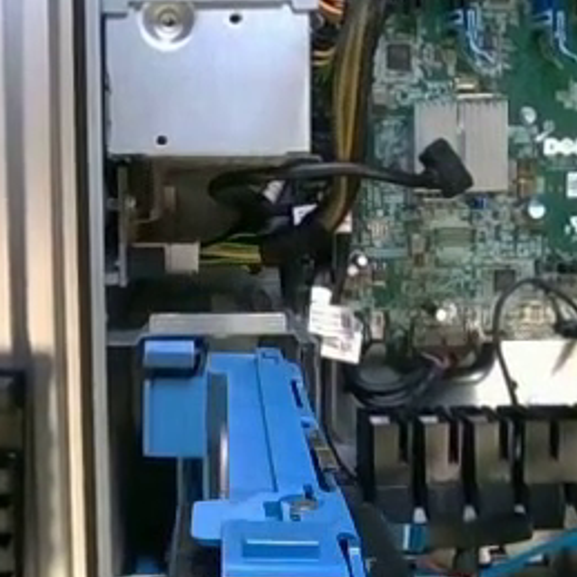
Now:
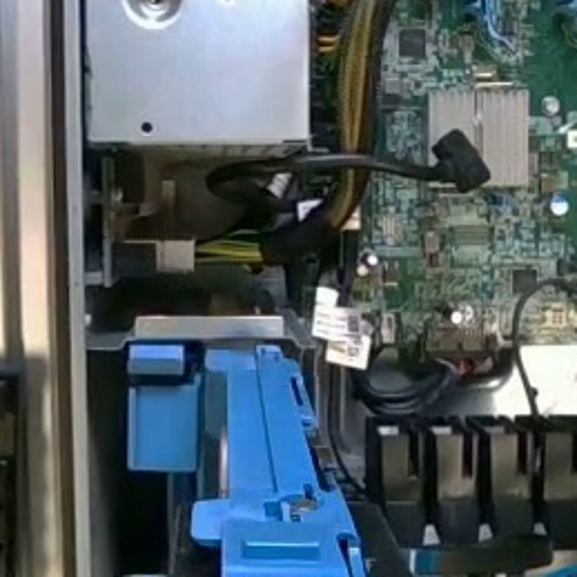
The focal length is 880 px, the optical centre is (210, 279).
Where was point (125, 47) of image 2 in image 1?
[142, 67]
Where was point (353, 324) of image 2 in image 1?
[345, 320]
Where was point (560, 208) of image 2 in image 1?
[537, 211]
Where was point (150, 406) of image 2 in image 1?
[163, 397]
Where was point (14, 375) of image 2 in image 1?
[21, 372]
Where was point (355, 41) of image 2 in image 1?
[348, 57]
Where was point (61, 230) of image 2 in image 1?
[83, 235]
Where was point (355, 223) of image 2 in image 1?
[347, 227]
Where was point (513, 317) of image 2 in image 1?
[494, 314]
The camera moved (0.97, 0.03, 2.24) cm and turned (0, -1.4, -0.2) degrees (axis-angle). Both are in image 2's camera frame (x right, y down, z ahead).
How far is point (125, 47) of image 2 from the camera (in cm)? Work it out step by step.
Match in image 1: (142, 67)
Lens distortion: small
Without the rotation = (142, 67) rotated by (0, 1.4, 0.2) degrees = (164, 67)
Shift in x = 164 - 125 = 39 px
Pixels from centre = 164 - 210 = -46 px
Depth = (focal length · move right - pixels from centre · move ahead) / shift = (880 · 0.97 - (-46) · 2.24) / 39 = (853.6 - (-103.04)) / 39 = 956.64 / 39 = 24.5 cm
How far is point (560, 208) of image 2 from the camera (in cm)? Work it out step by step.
Match in image 1: (537, 211)
Lens distortion: small
Without the rotation = (537, 211) rotated by (0, 1.4, 0.2) degrees = (562, 212)
Shift in y = 212 - 208 = 4 px, too small to triangulate
Estimated depth ≈ 39.3 cm
